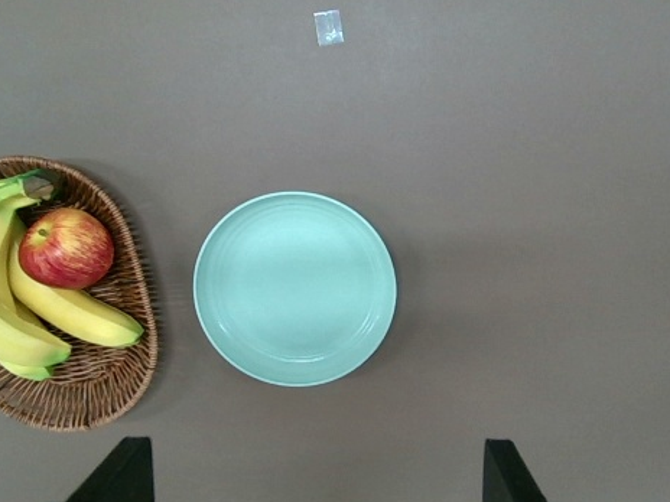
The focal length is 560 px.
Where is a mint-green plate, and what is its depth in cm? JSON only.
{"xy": [295, 277], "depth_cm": 56.2}
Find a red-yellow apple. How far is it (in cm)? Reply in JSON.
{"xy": [67, 248], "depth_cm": 49.1}
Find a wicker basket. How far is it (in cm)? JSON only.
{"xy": [93, 388], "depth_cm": 58.1}
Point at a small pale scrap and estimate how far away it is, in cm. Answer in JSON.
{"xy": [329, 32], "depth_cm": 52.0}
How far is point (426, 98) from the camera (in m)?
0.531
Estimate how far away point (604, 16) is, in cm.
51.4
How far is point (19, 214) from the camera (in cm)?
53.4
